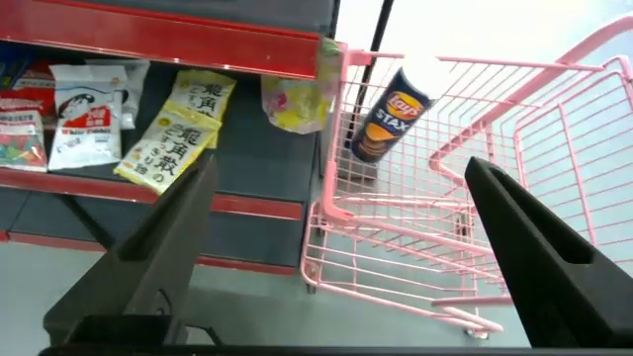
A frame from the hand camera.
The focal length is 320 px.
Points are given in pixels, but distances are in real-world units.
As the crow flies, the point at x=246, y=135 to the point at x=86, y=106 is 320 mm.
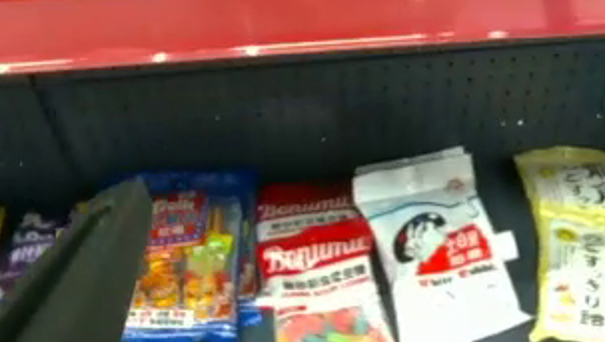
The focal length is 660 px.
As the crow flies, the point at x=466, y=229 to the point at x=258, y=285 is 229 mm.
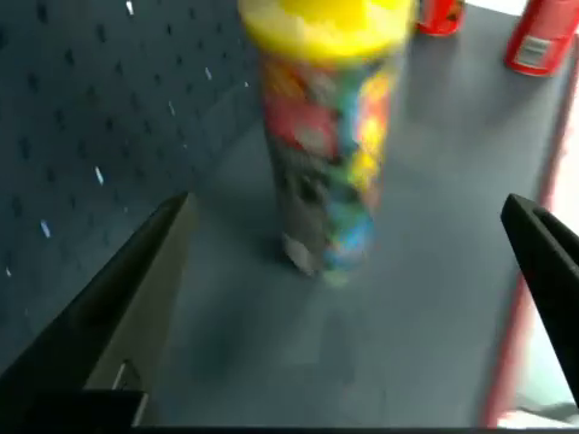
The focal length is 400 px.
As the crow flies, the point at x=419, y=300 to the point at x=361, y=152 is 149 mm.
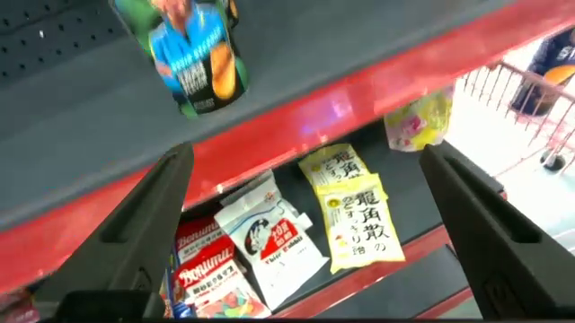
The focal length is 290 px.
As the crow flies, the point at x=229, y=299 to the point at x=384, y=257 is 289 mm.
